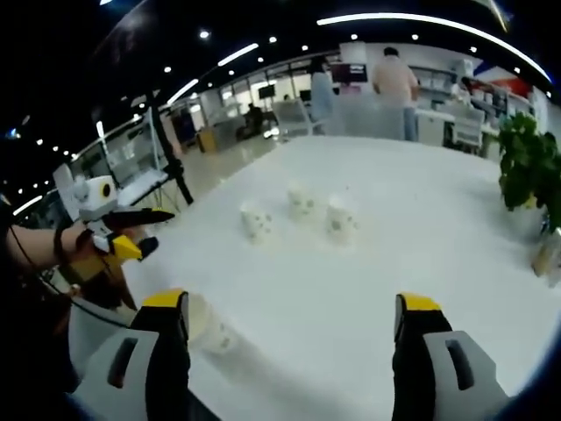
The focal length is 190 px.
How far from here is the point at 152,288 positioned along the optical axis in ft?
1.058

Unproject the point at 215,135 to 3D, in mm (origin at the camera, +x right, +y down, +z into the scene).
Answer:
(-2015, -2101, 4403)

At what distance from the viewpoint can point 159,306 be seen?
6.9 centimetres

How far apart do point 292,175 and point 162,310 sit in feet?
2.019

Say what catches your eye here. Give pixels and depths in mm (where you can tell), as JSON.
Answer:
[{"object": "white table", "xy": [421, 228], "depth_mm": 331}, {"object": "potted plant", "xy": [524, 158]}]

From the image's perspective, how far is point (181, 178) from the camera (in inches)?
26.94

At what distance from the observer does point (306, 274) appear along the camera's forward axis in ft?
1.010

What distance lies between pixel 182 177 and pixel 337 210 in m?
0.676

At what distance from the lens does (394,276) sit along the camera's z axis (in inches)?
10.35

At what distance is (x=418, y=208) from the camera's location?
38.4 cm

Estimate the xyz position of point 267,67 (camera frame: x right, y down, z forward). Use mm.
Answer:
(-673, -4356, 4286)

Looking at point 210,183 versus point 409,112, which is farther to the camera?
point 210,183

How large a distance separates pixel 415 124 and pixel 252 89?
4.950 metres

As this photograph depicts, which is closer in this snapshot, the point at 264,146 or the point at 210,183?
the point at 210,183

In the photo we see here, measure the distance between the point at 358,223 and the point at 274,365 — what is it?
320 mm

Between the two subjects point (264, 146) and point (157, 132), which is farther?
point (264, 146)

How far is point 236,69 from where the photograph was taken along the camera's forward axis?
4399mm

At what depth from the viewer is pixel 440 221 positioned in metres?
0.330
